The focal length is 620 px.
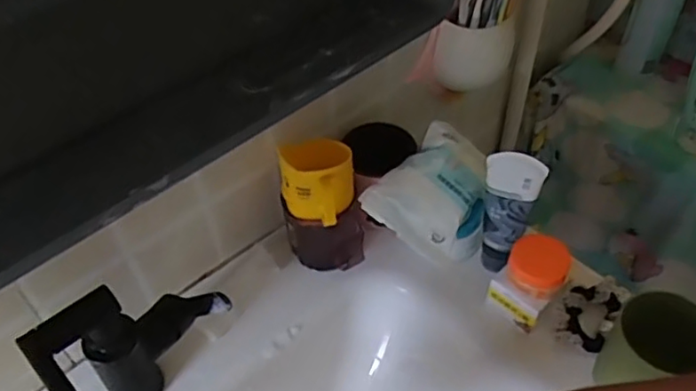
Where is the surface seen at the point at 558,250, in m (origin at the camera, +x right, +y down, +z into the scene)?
(0.215, 0.056, 0.629)

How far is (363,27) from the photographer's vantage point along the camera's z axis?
58.1cm

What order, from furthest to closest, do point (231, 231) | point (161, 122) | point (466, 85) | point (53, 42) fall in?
point (466, 85), point (231, 231), point (161, 122), point (53, 42)

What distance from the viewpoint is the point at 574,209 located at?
3.381ft

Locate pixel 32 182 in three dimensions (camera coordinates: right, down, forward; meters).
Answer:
(-0.237, -0.010, 0.463)

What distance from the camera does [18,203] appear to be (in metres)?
0.457

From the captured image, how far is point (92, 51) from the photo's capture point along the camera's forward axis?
45.6 cm

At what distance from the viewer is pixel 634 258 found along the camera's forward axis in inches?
39.36

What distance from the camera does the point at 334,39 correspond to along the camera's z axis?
572 millimetres

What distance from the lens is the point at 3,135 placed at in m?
0.444

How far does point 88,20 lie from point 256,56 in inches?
5.45

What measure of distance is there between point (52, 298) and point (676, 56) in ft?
3.082

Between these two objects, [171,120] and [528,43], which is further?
[528,43]

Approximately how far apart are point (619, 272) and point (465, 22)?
0.540 meters

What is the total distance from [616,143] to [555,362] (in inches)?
15.59

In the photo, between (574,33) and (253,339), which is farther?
(574,33)

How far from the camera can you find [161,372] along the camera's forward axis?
2.055 feet

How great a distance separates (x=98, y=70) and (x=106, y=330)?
21.5 centimetres

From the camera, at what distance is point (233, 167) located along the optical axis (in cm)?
66.1

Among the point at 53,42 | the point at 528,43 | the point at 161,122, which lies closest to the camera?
the point at 53,42

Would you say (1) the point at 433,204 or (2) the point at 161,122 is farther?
(1) the point at 433,204

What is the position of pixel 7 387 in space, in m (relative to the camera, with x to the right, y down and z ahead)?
(-0.317, 0.179, 0.574)

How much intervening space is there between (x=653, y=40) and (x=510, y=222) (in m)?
0.467
